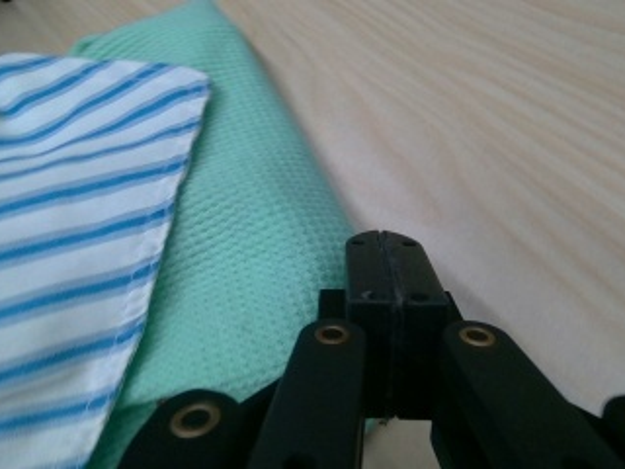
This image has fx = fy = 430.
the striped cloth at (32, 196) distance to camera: 0.15 m.
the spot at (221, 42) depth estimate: 0.17 m.
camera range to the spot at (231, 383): 0.09 m.
